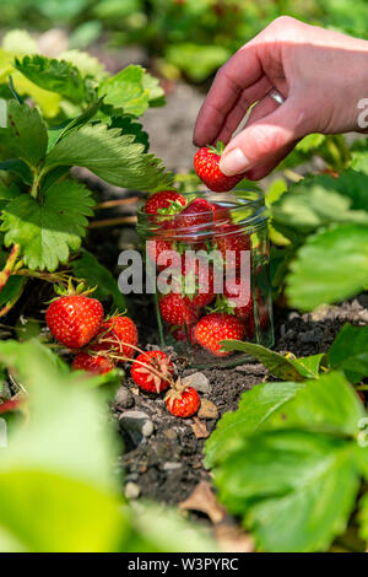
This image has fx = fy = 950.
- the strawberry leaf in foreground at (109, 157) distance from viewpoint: 23.3 inches
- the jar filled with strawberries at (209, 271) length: 4.6 inches
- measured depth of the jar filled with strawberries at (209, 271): 24.7 inches
